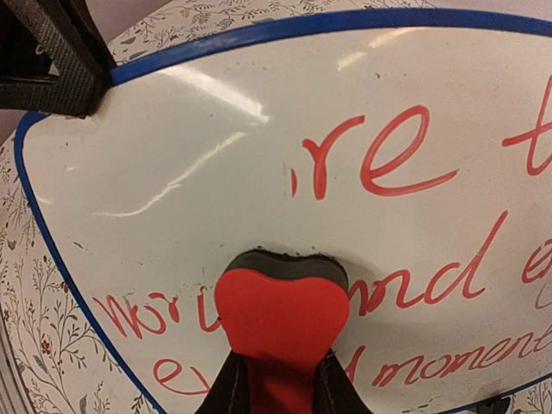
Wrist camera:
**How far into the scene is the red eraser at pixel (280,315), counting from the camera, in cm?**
7.7 centimetres

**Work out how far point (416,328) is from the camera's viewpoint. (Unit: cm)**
10.3 centimetres

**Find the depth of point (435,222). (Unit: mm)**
85 millimetres

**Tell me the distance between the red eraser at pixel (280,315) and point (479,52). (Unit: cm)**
9.5 centimetres

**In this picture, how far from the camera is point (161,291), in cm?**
10.5 centimetres

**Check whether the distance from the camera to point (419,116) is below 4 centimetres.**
no

